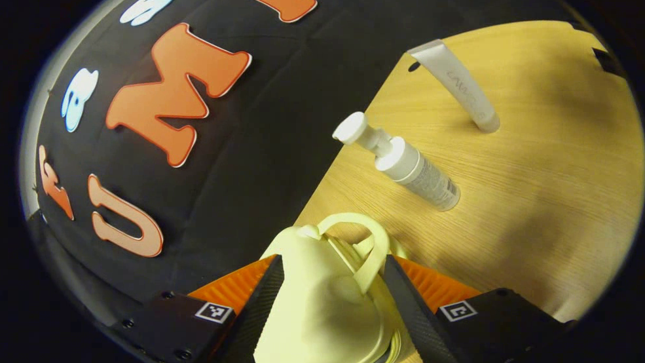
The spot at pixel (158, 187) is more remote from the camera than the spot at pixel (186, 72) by 6.6 centimetres.
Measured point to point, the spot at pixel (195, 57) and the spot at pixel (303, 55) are 31.1 centimetres apart.
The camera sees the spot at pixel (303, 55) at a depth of 49.6 centimetres.
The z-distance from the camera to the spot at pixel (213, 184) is 53.3 centimetres.
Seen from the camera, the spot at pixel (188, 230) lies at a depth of 53.7 centimetres.
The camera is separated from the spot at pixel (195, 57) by 39.2 centimetres.
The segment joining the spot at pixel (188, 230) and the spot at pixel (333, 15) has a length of 90.7 centimetres.
